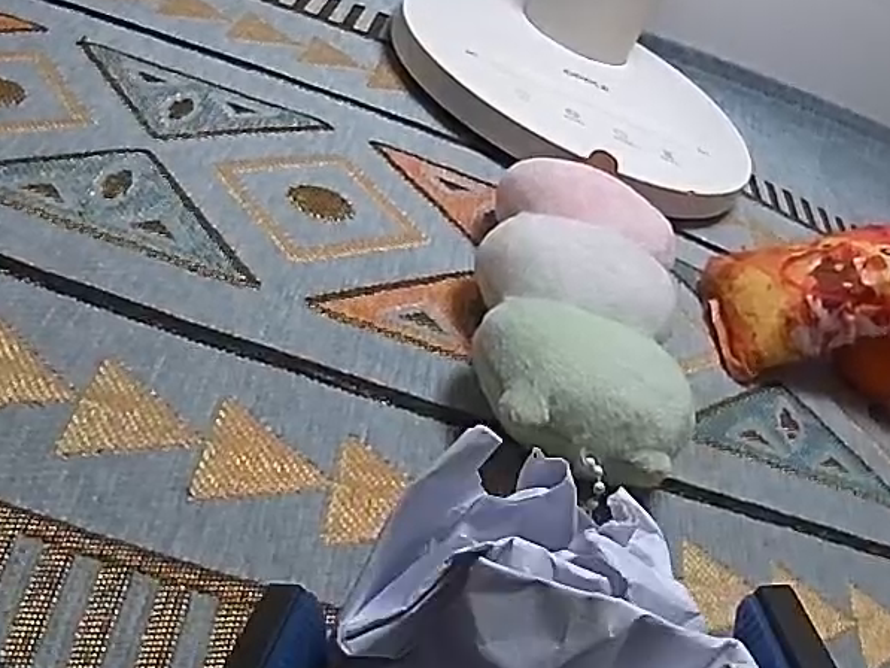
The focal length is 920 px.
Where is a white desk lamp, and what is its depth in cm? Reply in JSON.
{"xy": [544, 69], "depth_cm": 34.2}
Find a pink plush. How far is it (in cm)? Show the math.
Pixel: (570, 190)
Edge pixels: (499, 180), (669, 226)
Span in the image = sqrt((669 - 499)^2 + (226 - 180)^2) = 176 px
Real span ≈ 5.1 cm
Distance = focal length * real span / span in the image = 920 * 5.1 / 176 = 26.7 cm
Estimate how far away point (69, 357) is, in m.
0.168
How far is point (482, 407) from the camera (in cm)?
21.2
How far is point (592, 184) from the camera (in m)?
0.255
